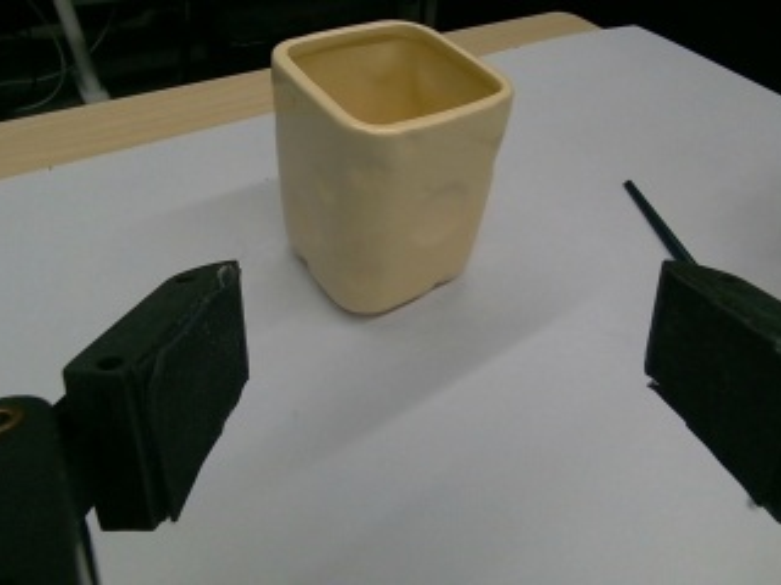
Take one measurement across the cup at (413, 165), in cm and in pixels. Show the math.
Real size ≈ 9.8 cm
Opposite edges: (281, 174), (493, 160)
Size in the image = √((493 − 281)² + (174 − 160)²) = 212 px
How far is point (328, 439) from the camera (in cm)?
22.6
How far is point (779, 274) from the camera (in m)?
0.33
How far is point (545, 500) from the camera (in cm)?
21.9
